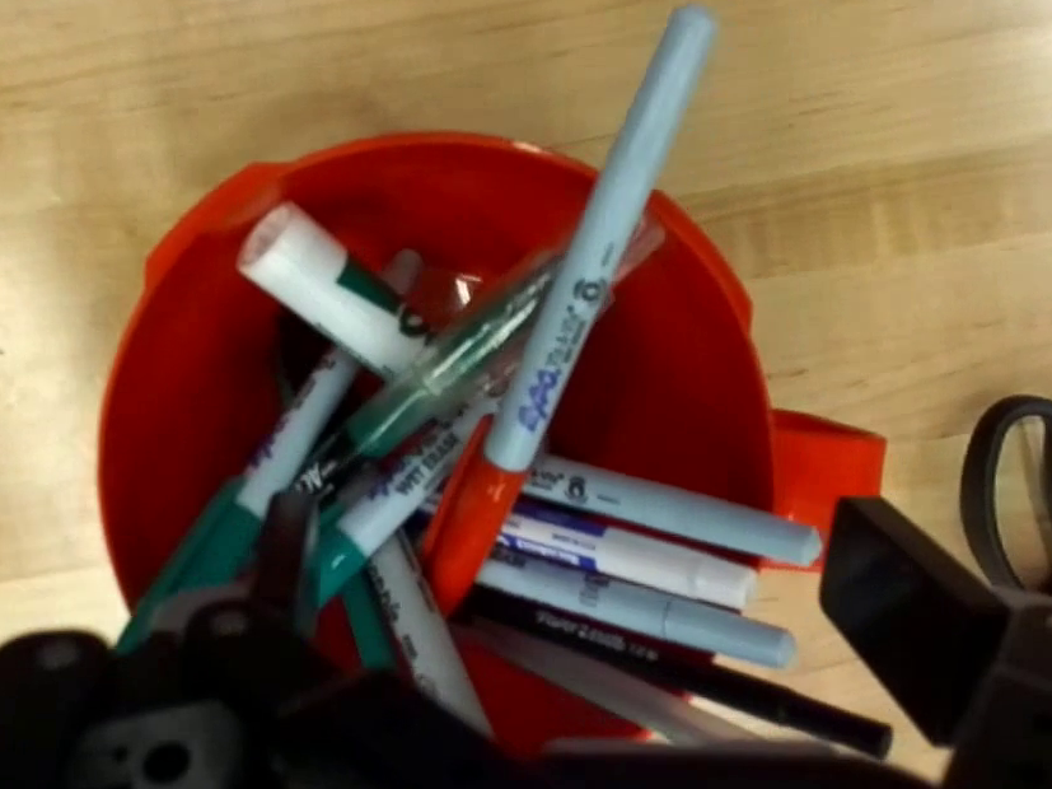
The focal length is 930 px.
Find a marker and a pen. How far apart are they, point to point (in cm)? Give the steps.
Marker: at (597, 597), depth ≈ 19.9 cm
Pen: at (664, 667), depth ≈ 19.2 cm
Difference in the image plane ≈ 1.8 cm
Depth difference = 19.9 - 19.2 = 0.7 cm
Straight-line distance = sqrt(difference in the image plane^2 + depth difference^2) = sqrt(1.8^2 + 0.7^2) = 1.9 cm
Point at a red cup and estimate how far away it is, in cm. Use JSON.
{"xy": [456, 196], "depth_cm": 22.1}
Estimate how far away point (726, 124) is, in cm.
25.8
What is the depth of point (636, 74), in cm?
25.6
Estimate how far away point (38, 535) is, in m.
0.28
